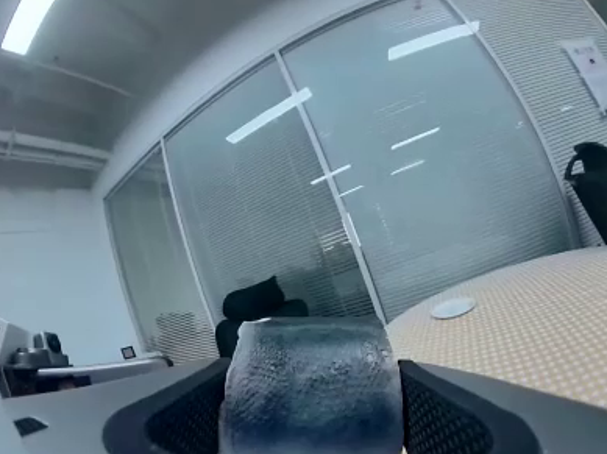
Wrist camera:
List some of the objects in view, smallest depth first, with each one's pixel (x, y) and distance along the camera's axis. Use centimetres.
white round plate: [453, 308], 70.8 cm
black office chair: [266, 298], 110.1 cm

